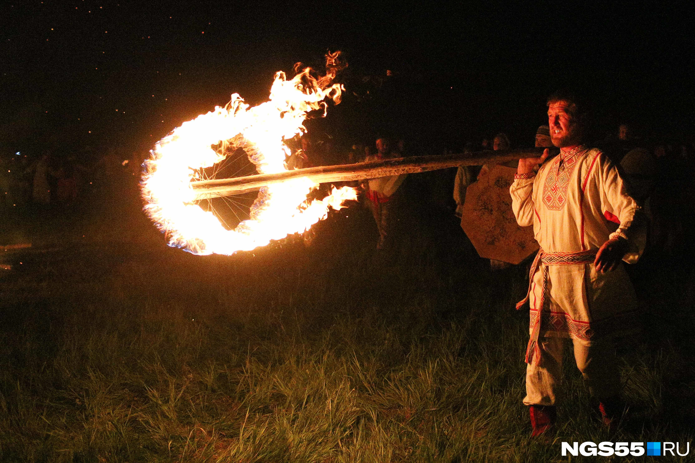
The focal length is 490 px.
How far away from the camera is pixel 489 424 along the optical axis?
116 inches

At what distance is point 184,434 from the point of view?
2924mm

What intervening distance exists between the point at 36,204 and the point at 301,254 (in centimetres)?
866

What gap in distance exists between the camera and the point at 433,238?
8.13 meters

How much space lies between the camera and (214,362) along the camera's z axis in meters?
3.80

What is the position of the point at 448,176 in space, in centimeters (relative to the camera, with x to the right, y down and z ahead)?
(192, -104, 921)

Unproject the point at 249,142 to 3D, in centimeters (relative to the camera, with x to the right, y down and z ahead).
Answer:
(-75, -68, 371)

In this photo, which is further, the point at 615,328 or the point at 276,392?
the point at 276,392

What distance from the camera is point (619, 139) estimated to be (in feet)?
13.3

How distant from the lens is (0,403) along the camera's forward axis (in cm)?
315

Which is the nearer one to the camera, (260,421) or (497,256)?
(260,421)

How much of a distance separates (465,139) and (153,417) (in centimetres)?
1169

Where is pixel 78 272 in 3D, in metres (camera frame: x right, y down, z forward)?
(-3.79, 0.58, 6.85)

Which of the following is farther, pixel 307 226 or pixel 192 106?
pixel 192 106

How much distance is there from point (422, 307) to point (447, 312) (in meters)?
0.26

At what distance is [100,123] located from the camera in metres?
18.4

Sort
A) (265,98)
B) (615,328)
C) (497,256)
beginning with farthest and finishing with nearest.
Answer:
(265,98) > (497,256) > (615,328)

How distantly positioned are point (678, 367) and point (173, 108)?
55.0ft

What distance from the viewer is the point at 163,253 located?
7.99 metres

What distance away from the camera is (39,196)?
12.1 meters

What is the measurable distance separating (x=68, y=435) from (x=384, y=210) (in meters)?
5.64

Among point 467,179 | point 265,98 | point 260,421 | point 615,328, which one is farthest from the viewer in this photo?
point 265,98

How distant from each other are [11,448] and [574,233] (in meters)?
3.32
